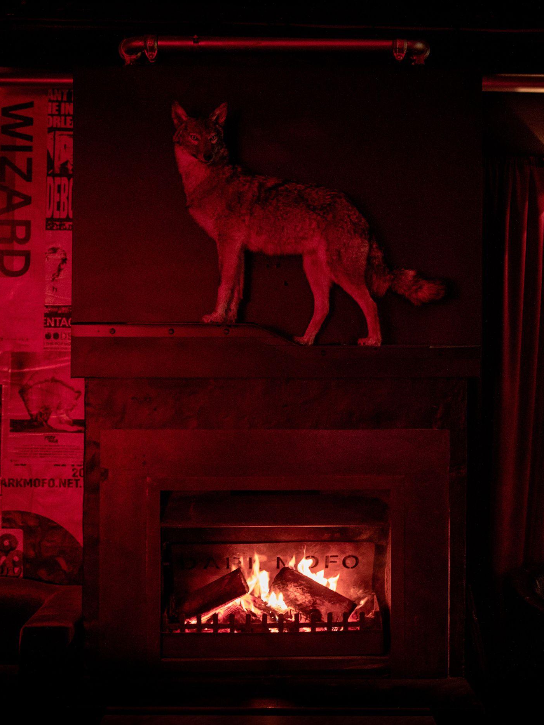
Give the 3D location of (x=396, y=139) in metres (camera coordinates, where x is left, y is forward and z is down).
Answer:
(-0.40, 1.78, -0.71)

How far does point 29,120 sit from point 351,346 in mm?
1488

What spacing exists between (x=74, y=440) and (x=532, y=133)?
207 centimetres

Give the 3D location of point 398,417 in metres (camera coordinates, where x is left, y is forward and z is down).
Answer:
(-0.40, 1.75, 0.17)

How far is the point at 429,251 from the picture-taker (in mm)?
1773

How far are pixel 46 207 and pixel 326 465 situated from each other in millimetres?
1417

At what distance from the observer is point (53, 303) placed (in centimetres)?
209

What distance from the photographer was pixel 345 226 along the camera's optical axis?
5.68ft

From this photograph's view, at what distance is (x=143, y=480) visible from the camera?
1.71m

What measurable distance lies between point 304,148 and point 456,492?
3.94 feet

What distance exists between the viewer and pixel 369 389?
1749 mm

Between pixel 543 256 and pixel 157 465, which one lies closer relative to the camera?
pixel 157 465

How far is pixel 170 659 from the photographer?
1.71 meters

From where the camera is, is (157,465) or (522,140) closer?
(157,465)

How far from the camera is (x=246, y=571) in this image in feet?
6.03

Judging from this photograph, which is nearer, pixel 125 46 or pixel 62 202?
pixel 125 46

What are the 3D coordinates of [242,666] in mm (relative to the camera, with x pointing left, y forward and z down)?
(92, 1715, 947)

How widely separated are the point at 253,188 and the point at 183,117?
0.30m

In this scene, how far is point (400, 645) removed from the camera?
5.65ft

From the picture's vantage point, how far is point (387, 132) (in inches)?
70.0

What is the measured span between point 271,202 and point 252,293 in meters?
0.29
